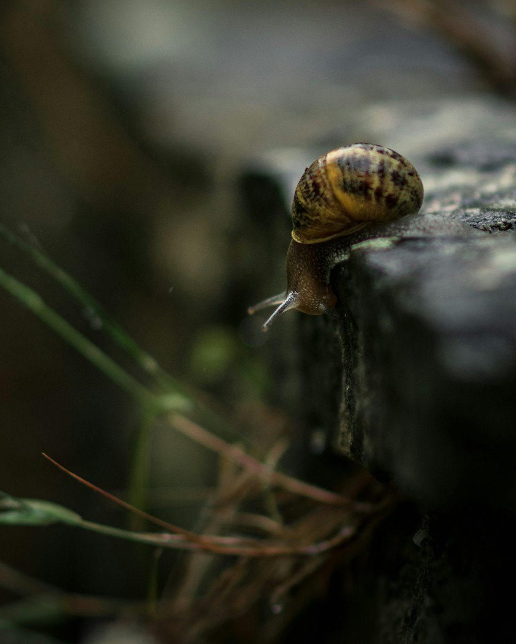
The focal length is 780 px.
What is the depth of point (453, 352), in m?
0.112
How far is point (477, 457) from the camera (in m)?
0.114
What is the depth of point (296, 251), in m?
0.177
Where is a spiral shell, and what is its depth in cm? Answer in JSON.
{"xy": [353, 192], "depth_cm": 16.1}
